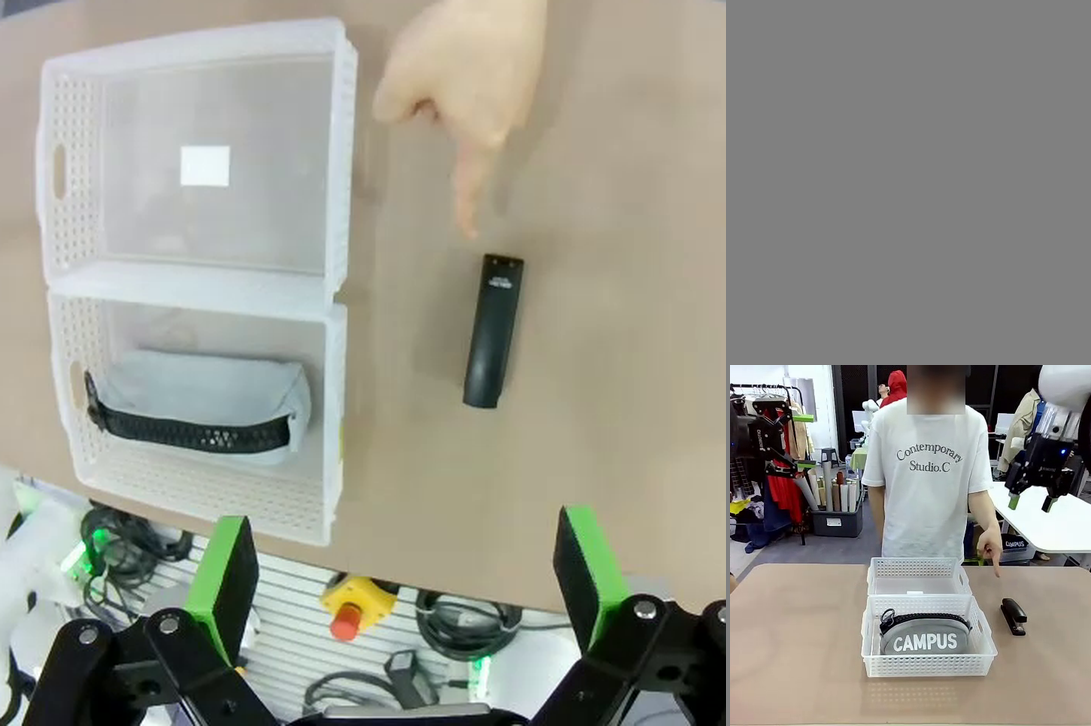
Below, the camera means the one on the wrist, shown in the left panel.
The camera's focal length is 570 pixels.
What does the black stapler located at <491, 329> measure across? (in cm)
Roughly 3.1 centimeters
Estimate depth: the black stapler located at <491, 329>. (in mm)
Roughly 418 millimeters
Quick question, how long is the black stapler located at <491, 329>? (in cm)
Roughly 11.7 centimeters
